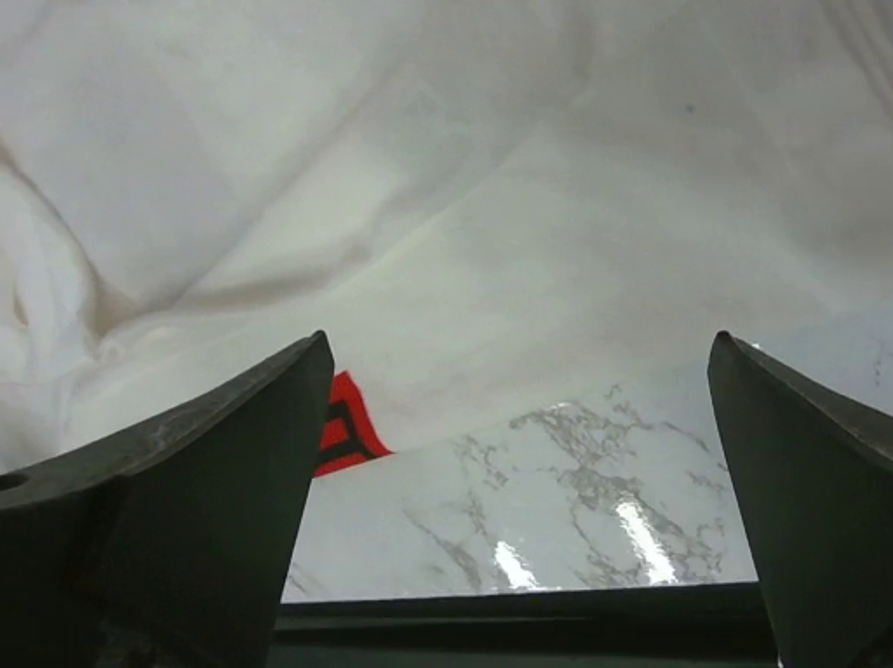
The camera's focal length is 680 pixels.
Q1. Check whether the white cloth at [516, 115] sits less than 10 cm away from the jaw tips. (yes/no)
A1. yes

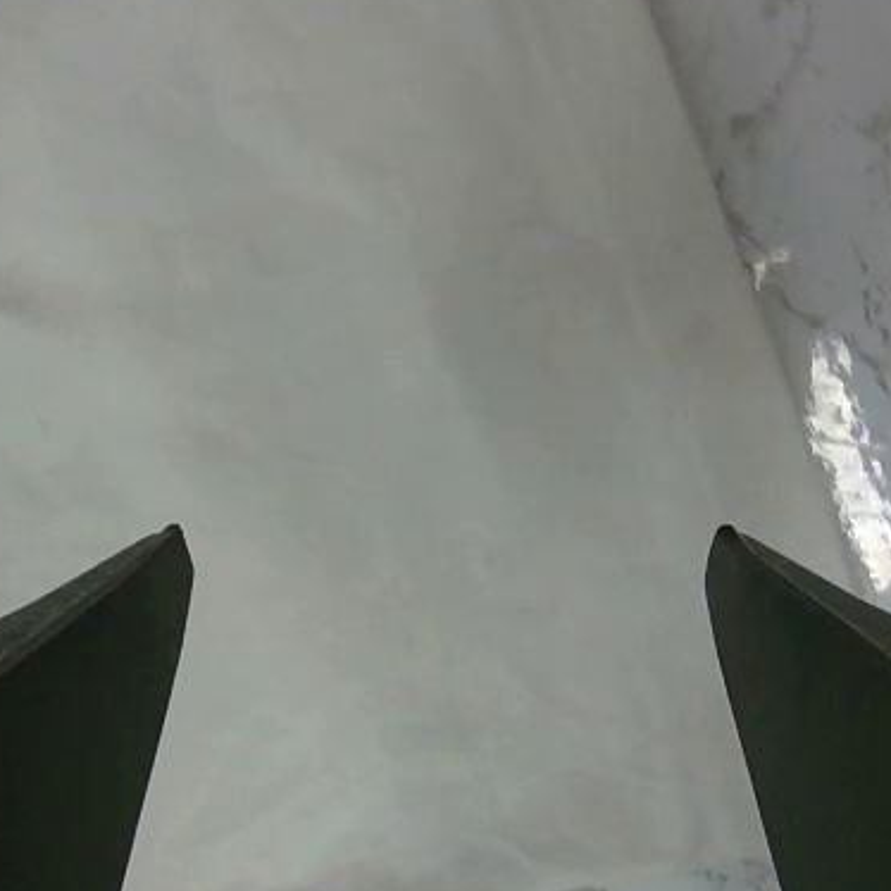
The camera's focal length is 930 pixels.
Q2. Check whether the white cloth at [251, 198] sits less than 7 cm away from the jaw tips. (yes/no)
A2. no

